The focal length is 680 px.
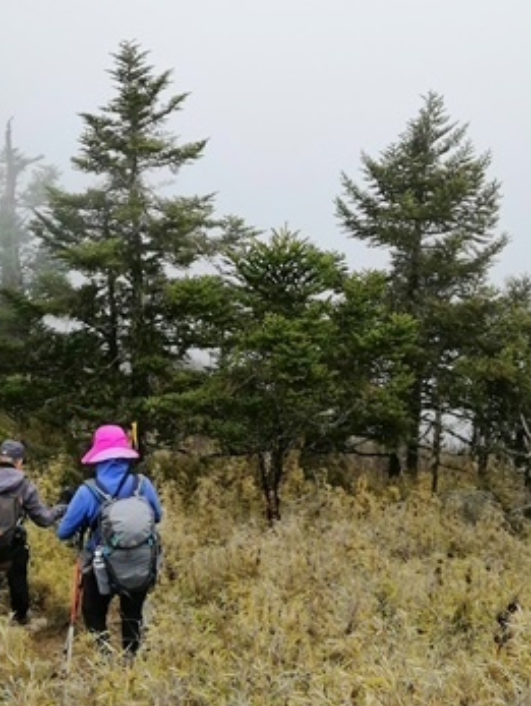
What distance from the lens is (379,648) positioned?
3928 mm

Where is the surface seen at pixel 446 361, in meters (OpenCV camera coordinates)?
(5.01, 0.23, 19.13)

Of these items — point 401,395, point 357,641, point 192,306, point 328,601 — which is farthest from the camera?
point 401,395

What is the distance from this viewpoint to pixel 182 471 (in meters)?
16.1

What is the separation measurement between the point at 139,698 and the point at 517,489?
53.8 ft

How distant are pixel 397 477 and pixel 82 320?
945 cm

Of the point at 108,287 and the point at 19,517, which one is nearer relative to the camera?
the point at 19,517

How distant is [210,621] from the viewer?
5.84 metres

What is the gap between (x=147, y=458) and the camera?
16.1 meters

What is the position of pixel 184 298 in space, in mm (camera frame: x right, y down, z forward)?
(-1733, -1165, 14319)

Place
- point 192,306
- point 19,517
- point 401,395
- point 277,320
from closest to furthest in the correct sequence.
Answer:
point 19,517
point 277,320
point 192,306
point 401,395

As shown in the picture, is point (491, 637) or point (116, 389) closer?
point (491, 637)

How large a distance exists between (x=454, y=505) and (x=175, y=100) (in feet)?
38.3

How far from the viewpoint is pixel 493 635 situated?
14.0ft

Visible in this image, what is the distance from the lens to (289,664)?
408 cm

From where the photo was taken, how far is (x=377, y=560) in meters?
7.56

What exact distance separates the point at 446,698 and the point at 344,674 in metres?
0.49

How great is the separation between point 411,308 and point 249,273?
24.5ft

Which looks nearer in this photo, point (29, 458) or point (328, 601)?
point (328, 601)

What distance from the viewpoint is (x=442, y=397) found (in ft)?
61.4

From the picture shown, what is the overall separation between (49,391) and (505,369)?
1128cm

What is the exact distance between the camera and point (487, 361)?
17521 millimetres

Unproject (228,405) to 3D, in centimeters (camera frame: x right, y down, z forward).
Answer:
(-73, 104, 1327)
